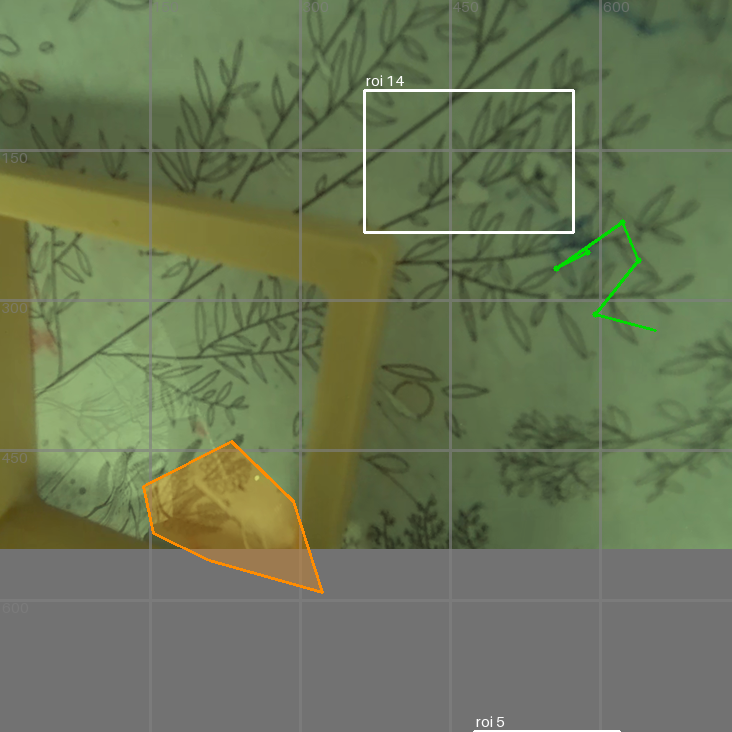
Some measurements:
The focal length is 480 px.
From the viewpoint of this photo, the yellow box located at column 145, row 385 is 10.3 centimeters away.
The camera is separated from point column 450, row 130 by 8.5 centimeters.
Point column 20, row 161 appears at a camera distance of 9.2 centimeters.
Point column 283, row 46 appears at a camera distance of 8.7 centimeters.
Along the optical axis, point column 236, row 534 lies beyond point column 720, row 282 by 2.4 centimeters.
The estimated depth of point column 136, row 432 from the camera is 10.6 centimeters.
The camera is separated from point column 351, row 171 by 8.8 centimeters.
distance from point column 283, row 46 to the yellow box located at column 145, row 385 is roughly 7.2 centimeters
